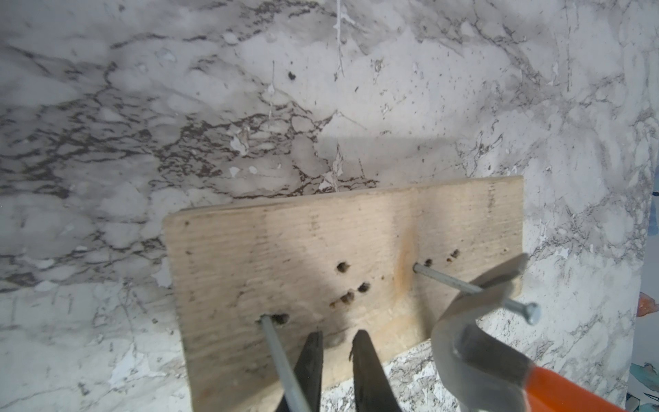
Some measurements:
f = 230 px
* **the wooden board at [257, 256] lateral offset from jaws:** left: 27 millimeters
